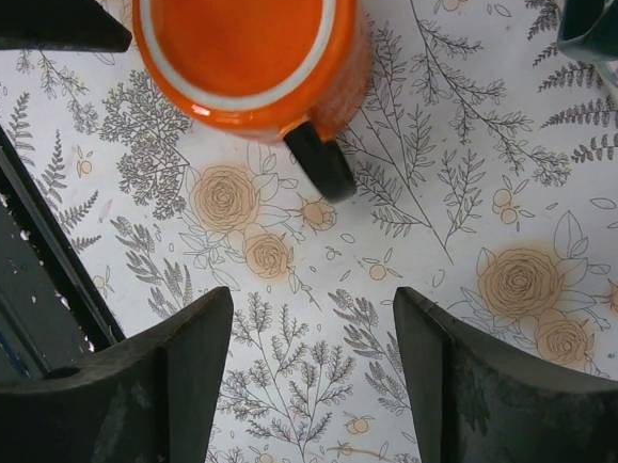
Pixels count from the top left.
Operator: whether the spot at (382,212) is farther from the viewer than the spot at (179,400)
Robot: Yes.
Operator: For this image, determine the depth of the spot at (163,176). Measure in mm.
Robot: 250
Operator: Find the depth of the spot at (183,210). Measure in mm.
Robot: 252
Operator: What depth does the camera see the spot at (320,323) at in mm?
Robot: 248
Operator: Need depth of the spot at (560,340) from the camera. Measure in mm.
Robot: 226
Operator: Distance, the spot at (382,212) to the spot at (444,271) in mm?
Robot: 48
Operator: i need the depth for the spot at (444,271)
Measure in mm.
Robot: 231
